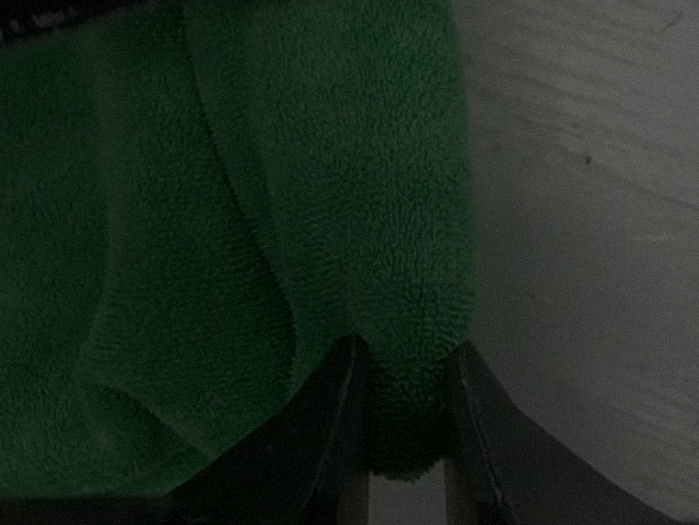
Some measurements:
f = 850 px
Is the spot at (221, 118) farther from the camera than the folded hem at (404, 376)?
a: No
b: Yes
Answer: b
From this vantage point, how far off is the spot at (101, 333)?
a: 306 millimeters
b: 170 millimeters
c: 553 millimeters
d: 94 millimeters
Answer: b
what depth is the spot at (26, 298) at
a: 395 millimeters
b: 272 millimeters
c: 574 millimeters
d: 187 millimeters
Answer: d
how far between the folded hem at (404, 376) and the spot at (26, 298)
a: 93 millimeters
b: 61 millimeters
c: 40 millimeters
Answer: a
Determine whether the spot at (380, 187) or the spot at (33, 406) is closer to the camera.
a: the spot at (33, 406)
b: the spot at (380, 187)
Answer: b
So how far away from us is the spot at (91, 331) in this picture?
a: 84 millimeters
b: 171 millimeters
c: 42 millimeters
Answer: b
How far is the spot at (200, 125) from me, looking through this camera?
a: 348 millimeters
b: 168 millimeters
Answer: b
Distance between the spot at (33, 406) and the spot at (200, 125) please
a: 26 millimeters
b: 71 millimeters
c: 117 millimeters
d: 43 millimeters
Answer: b
